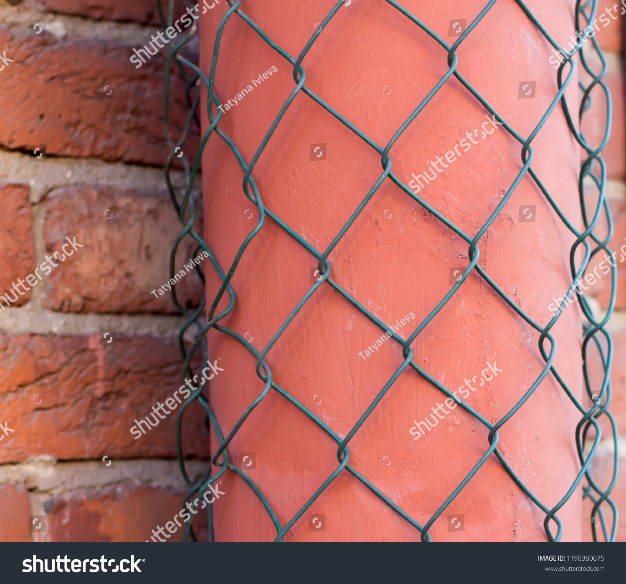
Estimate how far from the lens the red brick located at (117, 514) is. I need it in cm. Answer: 46.5 cm
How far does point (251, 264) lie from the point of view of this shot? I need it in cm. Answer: 40.1 cm
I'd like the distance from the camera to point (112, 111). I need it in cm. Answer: 47.6 cm
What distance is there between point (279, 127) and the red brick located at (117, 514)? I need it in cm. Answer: 22.0 cm
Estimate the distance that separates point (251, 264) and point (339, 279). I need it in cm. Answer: 4.3 cm
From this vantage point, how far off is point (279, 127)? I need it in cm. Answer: 39.3 cm
